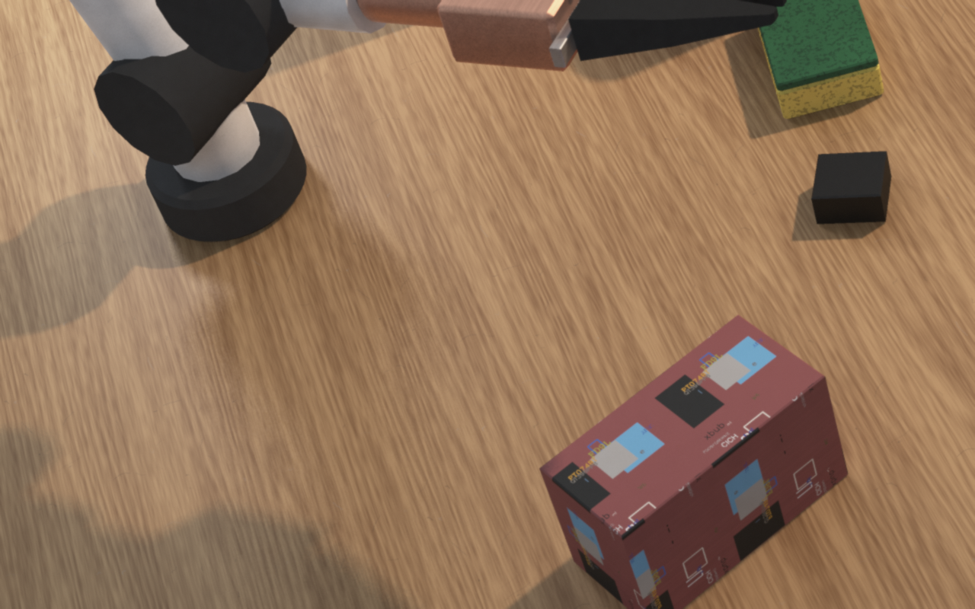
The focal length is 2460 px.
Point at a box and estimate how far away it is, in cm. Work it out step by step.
Location: (697, 469)
Endpoints: (577, 564), (822, 374)
Apparent size = sqrt((822 - 577)**2 + (564 - 374)**2) = 310 px
Physical size ~ 15.6 cm
Distance = focal length * physical size / apparent size = 2460 * 15.6 / 310 = 123.8 cm
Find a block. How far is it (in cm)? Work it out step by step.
Location: (851, 187)
Endpoints: (813, 189), (890, 186)
Apparent size = sqrt((890 - 813)**2 + (189 - 186)**2) = 77 px
Physical size ~ 4.1 cm
Distance = focal length * physical size / apparent size = 2460 * 4.1 / 77 = 131.0 cm
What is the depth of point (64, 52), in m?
1.637
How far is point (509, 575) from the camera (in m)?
1.234
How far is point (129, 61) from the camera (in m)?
1.393
